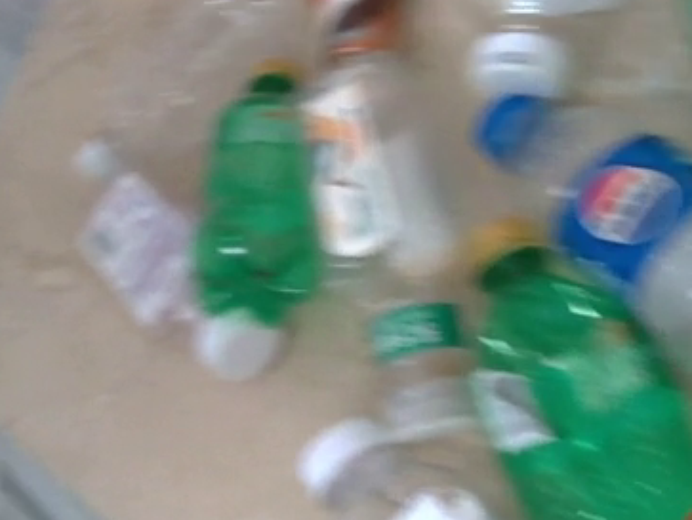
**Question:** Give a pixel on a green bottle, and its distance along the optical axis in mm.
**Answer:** x=582, y=467, 252 millimeters

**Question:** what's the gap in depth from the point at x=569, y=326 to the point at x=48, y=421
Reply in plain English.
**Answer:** It's 190 millimeters deeper.

